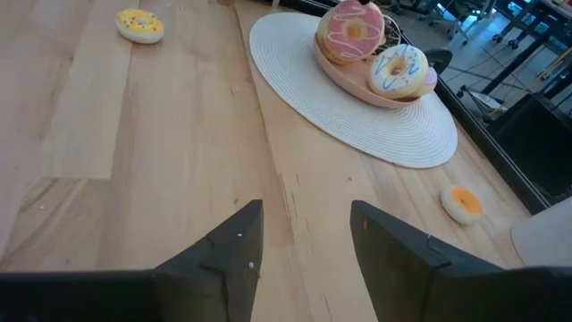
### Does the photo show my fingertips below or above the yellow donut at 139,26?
Below.

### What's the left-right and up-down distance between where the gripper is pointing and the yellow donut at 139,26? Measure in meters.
0.168m to the left, 0.085m up.

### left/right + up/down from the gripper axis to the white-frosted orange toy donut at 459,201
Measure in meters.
0.191m to the right, 0.102m down.

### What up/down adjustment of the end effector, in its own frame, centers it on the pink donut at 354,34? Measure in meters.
0.083m up.

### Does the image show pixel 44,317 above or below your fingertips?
Below.

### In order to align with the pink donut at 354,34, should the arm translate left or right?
Right.

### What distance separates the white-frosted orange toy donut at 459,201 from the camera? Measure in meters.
About 0.332m.

